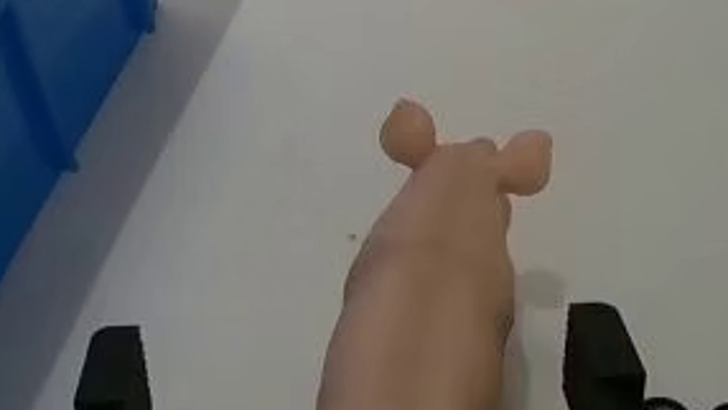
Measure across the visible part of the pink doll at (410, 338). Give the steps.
Physical size ≈ 2.7 cm
Opposite edges: (337, 326), (508, 355)
Apparent size = √((508 - 337)² + (355 - 326)²) = 173 px
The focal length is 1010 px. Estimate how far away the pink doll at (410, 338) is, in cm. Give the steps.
Depth = focal length × physical size / apparent size = 1010 × 2.7 / 173 = 15.8 cm
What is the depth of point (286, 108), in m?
0.24
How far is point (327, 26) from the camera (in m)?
0.26
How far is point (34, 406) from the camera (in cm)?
19.3
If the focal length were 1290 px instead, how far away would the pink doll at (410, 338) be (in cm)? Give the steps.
Depth = focal length × physical size / apparent size = 1290 × 2.7 / 173 = 20.1 cm
